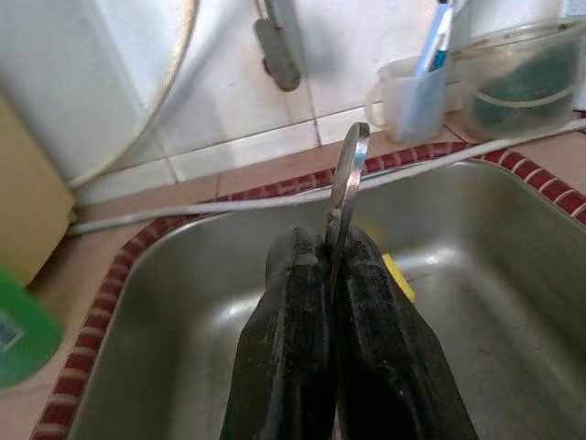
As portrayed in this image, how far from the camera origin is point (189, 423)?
14.03 inches

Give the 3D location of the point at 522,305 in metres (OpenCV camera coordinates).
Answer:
(0.231, 0.088, 0.370)

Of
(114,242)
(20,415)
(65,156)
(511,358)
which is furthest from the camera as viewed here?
(65,156)

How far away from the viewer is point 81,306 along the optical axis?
0.32 metres

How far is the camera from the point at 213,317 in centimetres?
43.7

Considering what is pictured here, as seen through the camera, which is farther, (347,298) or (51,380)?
(51,380)

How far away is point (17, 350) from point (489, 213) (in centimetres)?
42.9

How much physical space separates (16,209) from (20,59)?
0.16m

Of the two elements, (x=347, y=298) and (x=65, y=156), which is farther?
(x=65, y=156)

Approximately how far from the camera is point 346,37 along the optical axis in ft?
1.31

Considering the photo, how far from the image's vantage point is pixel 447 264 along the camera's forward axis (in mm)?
442

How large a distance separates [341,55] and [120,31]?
0.762 feet

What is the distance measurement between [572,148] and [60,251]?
0.52 meters

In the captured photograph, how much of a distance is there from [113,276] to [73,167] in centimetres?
17.5

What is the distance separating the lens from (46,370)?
0.27 meters

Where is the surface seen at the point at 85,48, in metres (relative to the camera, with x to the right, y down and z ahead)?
(-0.214, -0.176, 0.380)

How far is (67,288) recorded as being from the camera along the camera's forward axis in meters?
0.34

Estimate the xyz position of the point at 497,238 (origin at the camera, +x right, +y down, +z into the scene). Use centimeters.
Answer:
(21.4, 2.1, 38.5)

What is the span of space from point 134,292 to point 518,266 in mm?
377

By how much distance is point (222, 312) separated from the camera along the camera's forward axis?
44.3cm

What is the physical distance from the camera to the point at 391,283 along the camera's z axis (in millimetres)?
71

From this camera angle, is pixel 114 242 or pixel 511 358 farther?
pixel 114 242

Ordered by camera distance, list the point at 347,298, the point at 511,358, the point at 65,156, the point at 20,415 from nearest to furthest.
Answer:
1. the point at 347,298
2. the point at 20,415
3. the point at 511,358
4. the point at 65,156
